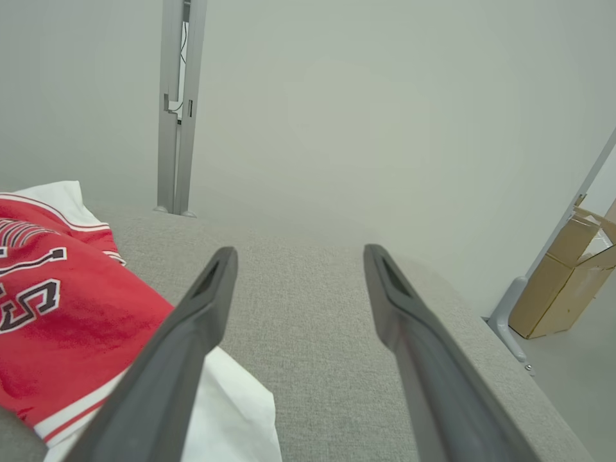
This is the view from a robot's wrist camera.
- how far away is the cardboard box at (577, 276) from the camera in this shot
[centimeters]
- It's about 99 centimeters away.
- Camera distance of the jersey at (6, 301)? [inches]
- I'd say 8 inches.
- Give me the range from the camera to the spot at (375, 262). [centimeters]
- Looks like 10 centimeters.
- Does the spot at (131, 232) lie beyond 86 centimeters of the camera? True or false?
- false
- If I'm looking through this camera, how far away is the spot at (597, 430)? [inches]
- I'd say 33 inches.
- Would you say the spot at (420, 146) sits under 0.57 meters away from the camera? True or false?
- false
